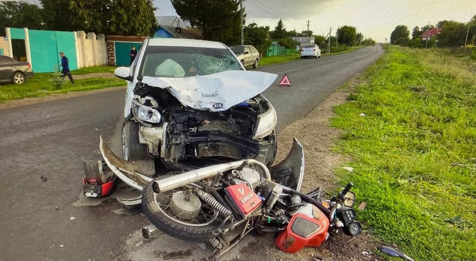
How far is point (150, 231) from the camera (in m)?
2.521
